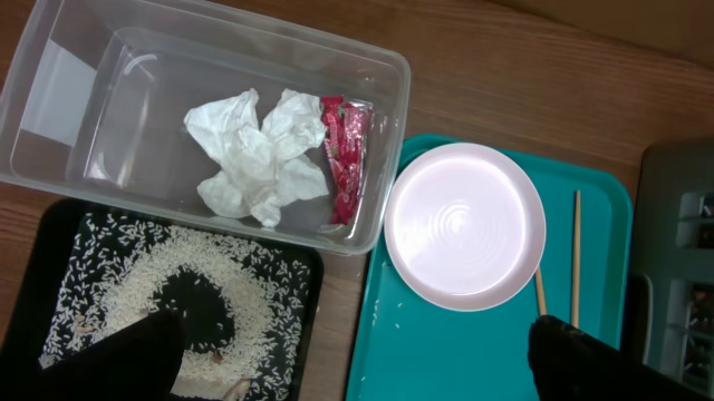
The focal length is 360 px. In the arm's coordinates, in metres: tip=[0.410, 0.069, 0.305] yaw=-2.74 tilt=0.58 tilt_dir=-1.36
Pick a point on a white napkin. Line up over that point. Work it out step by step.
White napkin: at (269, 177)
Where the gripper would land: (320, 264)
Offset right in the picture ≈ -0.053 m
Offset up in the picture ≈ 0.088 m
Picture right, in the arm's axes = (cos(yaw), sin(yaw)) = (cos(-2.74), sin(-2.74)) = (-0.920, -0.391)
Picture up, in the arm's axes = (-sin(yaw), cos(yaw)) = (0.391, -0.920)
Move = offset right × picture right + offset up × picture up = -0.053 × (-0.920, -0.391) + 0.088 × (0.391, -0.920) = (0.083, -0.060) m
Goal = tip + move = (0.410, 0.069) + (0.083, -0.060) = (0.493, 0.009) m
Length of the move = √(0.083² + (-0.060)²) = 0.102 m
Already lined up (within 0.02 m)? 0.102 ≥ 0.02, so no
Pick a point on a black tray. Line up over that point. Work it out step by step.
Black tray: at (28, 329)
Where the gripper would land: (320, 264)
Offset right in the picture ≈ -0.283 m
Offset up in the picture ≈ -0.065 m
Picture right, in the arm's axes = (cos(yaw), sin(yaw)) = (cos(-2.74), sin(-2.74)) = (-0.920, -0.391)
Picture up, in the arm's axes = (-sin(yaw), cos(yaw)) = (0.391, -0.920)
Move = offset right × picture right + offset up × picture up = -0.283 × (-0.920, -0.391) + (-0.065) × (0.391, -0.920) = (0.235, 0.170) m
Goal = tip + move = (0.410, 0.069) + (0.235, 0.170) = (0.645, 0.239) m
Length of the move = √(0.235² + 0.170²) = 0.290 m
Already lined up (within 0.02 m)? 0.290 ≥ 0.02, so no
